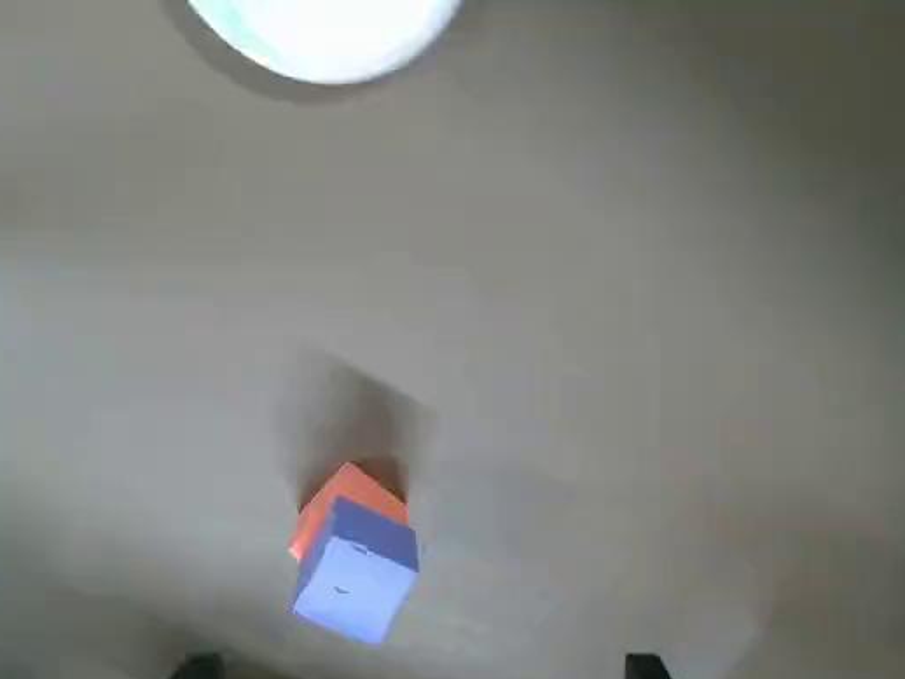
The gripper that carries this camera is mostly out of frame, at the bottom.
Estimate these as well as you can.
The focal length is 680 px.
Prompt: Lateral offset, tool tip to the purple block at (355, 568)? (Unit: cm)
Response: Approximately 6.0 cm to the left.

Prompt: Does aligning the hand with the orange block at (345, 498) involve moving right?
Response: no

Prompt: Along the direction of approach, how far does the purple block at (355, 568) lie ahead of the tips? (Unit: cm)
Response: Approximately 24.7 cm.

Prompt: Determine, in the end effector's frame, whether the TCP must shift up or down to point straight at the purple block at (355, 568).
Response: In the gripper's own frame, the vertical direction toward the purple block at (355, 568) is down.

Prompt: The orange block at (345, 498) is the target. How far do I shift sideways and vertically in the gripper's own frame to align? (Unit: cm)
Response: It's 7.5 cm to the left and 3.2 cm down.

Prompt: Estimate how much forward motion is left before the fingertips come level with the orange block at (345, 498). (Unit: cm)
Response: About 30.0 cm along the axis.

